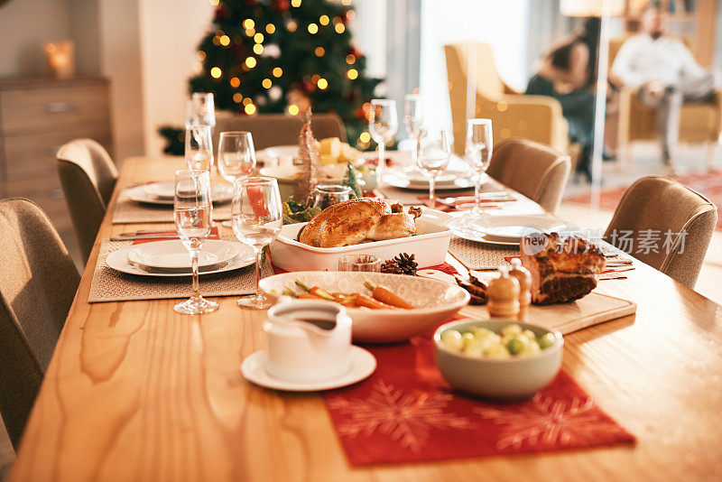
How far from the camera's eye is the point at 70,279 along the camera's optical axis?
1808mm

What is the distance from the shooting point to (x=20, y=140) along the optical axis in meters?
4.70

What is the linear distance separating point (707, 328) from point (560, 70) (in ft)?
15.1

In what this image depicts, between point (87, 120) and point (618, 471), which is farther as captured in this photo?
point (87, 120)

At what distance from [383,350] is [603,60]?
4.66 metres

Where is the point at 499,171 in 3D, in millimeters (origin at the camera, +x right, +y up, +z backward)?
(486, 245, -2836)

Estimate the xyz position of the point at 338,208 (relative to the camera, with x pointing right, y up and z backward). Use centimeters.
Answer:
(-4, 6, -143)

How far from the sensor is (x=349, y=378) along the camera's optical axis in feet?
3.14

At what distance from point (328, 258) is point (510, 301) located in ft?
1.33

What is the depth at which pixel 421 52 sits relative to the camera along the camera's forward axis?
260 inches

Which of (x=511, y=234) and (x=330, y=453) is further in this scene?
(x=511, y=234)

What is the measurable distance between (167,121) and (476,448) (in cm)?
483

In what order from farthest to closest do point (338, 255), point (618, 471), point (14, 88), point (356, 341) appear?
point (14, 88)
point (338, 255)
point (356, 341)
point (618, 471)

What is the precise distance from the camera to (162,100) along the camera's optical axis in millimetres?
5293

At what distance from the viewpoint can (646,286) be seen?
1384 mm

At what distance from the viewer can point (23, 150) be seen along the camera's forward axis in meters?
4.73

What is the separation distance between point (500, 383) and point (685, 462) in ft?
0.66

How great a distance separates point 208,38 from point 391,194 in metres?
2.85

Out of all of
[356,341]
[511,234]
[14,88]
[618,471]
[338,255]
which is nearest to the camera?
[618,471]

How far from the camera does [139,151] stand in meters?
5.31

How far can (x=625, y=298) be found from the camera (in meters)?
1.31

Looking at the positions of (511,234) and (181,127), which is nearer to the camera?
(511,234)

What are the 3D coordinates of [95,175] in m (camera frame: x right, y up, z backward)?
(-0.86, 0.21, -2.62)
